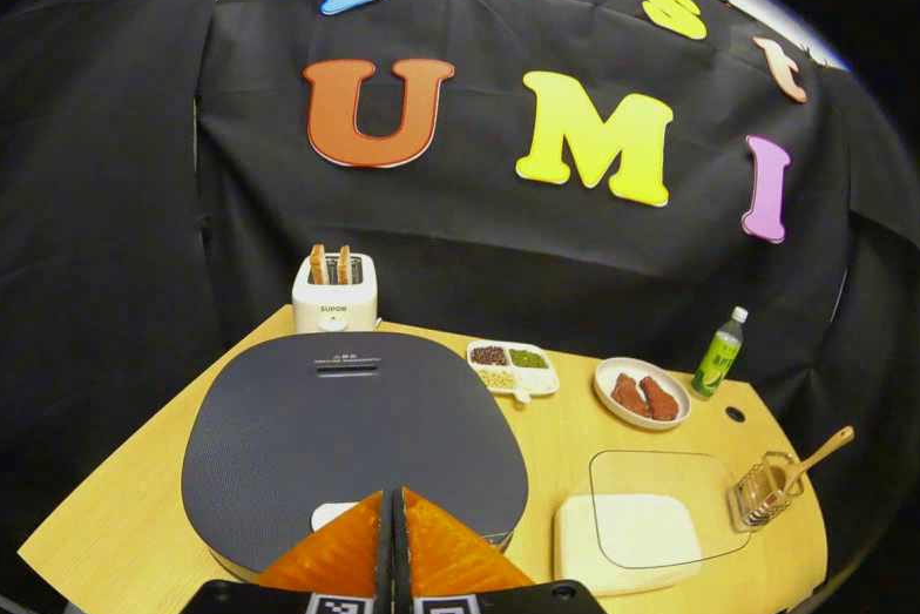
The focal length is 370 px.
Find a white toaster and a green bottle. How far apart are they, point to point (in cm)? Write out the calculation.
White toaster: pixel (332, 294), depth ~ 49.0 cm
Green bottle: pixel (719, 351), depth ~ 50.4 cm
Offset across the image ~ 67.6 cm
Depth offset = 50.4 - 49.0 = 1.4 cm
Distance = sqrt(offset across the image**2 + depth offset**2) = sqrt(67.6**2 + 1.4**2) = 67.6 cm
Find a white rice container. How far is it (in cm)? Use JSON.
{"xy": [623, 542], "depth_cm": 28.2}
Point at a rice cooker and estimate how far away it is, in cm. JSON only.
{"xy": [351, 437], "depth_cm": 19.9}
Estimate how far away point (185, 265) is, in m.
0.745
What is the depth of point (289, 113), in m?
0.614
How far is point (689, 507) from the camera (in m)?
0.337
